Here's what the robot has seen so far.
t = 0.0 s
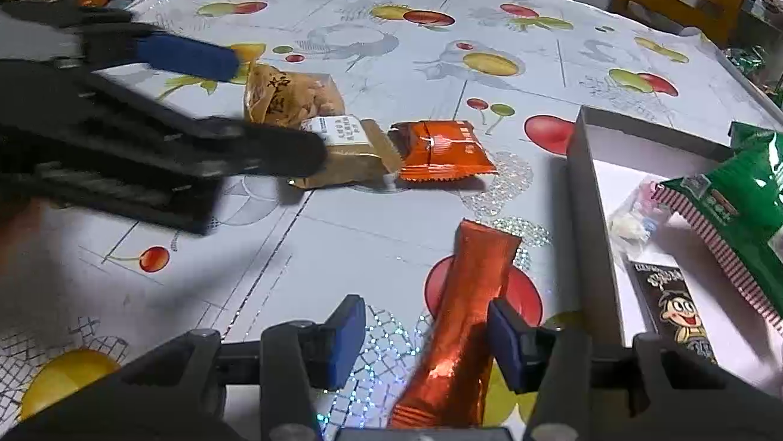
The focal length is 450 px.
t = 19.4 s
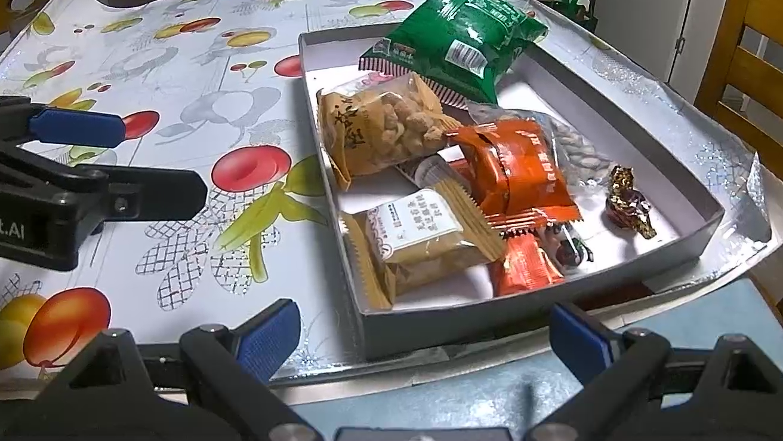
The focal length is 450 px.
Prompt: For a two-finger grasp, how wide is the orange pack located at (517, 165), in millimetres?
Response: about 44 mm

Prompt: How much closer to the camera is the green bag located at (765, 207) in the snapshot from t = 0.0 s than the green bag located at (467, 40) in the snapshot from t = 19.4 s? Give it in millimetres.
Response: 117 mm

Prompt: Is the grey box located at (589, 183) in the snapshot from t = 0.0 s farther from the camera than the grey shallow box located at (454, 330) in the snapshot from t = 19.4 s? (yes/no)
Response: yes

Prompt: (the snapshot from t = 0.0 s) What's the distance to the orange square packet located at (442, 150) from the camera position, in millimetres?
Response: about 254 mm

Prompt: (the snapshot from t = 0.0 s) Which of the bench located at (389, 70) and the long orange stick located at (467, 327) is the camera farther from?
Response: the bench

